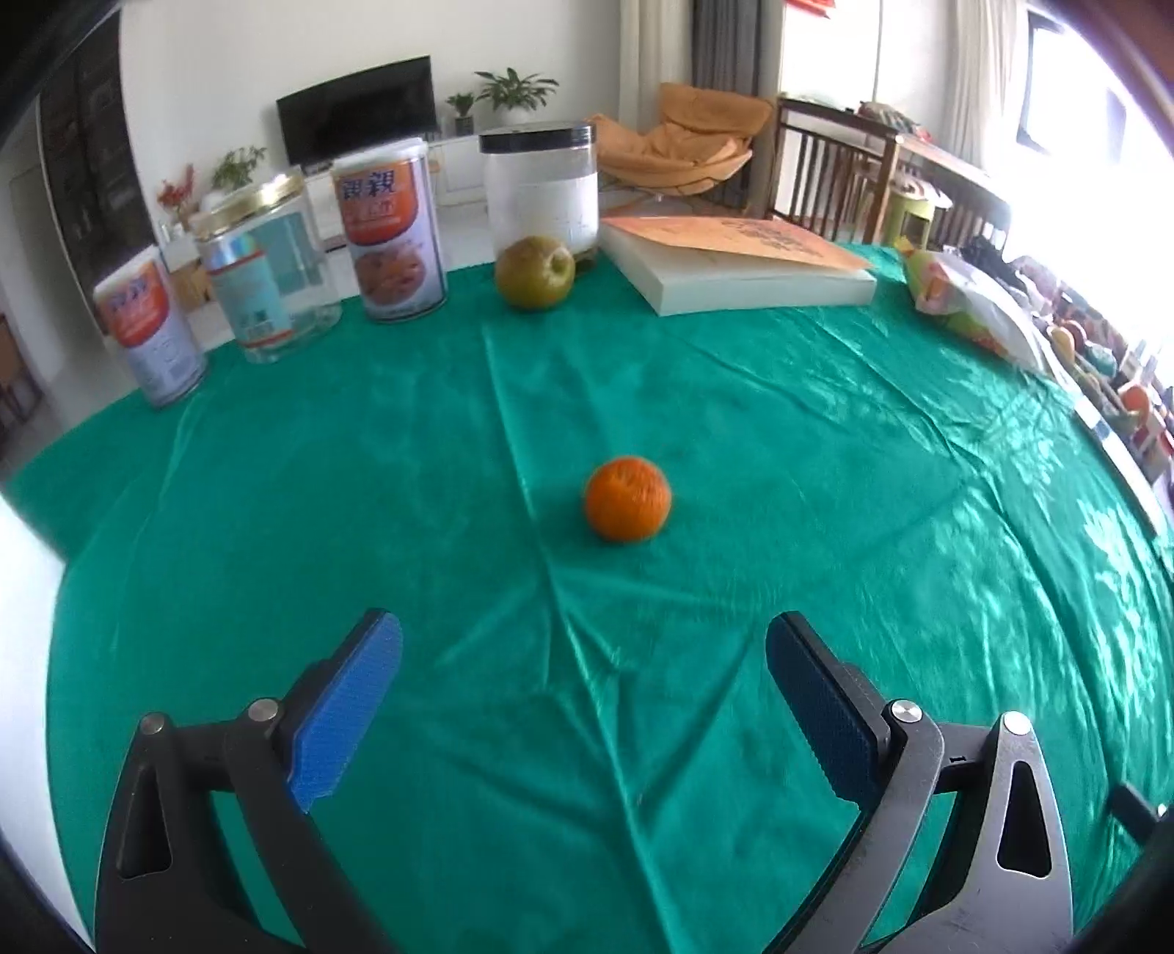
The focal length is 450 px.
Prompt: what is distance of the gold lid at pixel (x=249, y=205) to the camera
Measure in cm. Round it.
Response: That's 19 centimetres.

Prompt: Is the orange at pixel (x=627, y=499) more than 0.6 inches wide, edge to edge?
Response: yes

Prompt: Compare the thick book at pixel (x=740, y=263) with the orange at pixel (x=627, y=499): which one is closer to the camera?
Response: The orange.

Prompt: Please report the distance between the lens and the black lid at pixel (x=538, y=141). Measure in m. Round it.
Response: Approximately 0.24 metres.

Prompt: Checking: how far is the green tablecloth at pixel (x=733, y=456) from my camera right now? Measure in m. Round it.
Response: It's 0.20 metres away.

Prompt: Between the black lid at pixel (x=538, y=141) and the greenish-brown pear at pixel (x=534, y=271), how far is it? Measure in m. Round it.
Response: I get 0.10 metres.

